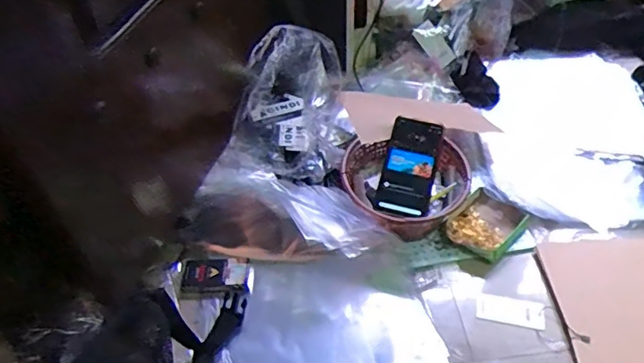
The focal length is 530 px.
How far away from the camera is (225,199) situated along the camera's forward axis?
31.55 inches

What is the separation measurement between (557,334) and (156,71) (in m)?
0.677

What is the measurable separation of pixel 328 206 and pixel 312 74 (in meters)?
0.194

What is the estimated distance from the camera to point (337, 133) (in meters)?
0.862

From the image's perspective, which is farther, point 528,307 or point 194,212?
point 194,212

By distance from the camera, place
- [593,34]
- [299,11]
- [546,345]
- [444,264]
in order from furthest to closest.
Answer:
[593,34], [299,11], [444,264], [546,345]

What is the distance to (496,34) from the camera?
1.052 metres

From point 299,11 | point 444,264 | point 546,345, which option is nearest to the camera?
point 546,345

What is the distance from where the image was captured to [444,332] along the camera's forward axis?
0.709 meters

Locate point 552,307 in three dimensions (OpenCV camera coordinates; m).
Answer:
(0.315, 0.172, 0.727)

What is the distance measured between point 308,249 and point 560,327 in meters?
0.363

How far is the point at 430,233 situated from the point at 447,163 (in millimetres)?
110

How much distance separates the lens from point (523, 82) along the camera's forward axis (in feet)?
3.377

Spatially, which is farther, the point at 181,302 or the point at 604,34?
the point at 604,34

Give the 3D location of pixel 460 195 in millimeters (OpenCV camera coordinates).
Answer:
(204, 20, 783)

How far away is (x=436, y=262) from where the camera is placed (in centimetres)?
79.3

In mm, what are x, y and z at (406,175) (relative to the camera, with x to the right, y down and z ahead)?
(125, -9, 787)

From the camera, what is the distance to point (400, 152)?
31.44 inches

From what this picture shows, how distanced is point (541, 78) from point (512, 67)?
0.192ft

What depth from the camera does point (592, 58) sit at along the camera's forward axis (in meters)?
1.074

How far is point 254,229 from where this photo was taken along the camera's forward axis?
2.689 feet

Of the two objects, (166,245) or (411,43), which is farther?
(411,43)

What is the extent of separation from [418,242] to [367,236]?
0.114 meters
